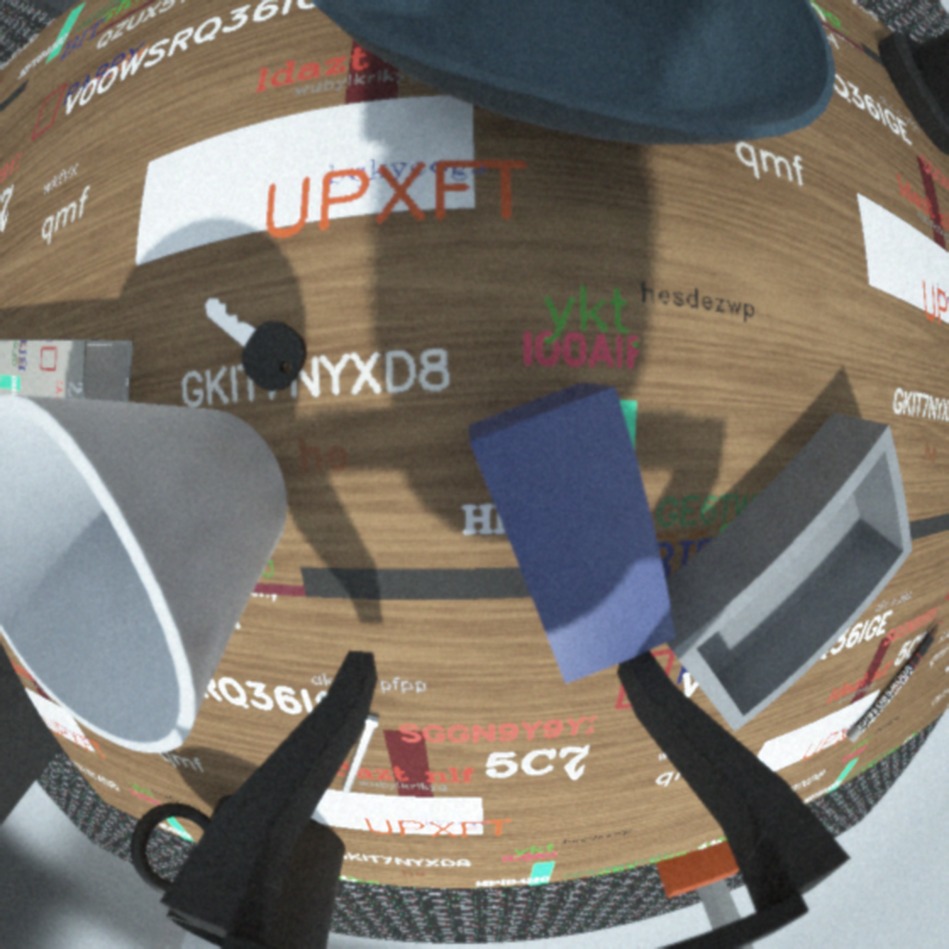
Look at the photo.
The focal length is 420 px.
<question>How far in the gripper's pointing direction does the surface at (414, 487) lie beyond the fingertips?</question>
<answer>2.0 cm</answer>
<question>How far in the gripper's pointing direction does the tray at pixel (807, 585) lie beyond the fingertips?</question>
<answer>1.7 cm</answer>
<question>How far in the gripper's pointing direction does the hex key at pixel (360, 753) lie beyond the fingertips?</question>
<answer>1.3 cm</answer>
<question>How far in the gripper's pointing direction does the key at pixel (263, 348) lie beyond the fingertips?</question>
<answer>1.7 cm</answer>
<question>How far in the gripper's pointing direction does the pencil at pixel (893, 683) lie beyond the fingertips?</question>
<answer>1.4 cm</answer>
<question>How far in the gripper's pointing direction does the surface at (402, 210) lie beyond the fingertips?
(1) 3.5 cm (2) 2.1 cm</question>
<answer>2</answer>
